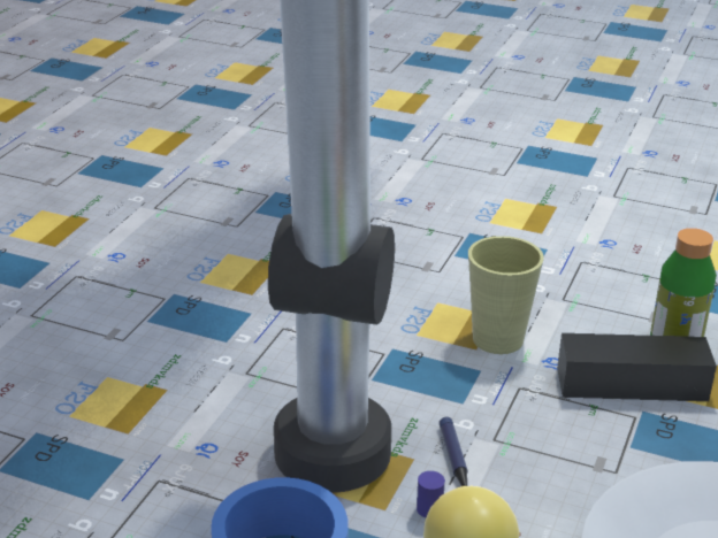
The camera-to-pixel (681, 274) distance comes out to 1.039 m.
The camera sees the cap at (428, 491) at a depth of 0.893 m.
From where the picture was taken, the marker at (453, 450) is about 0.956 m away.
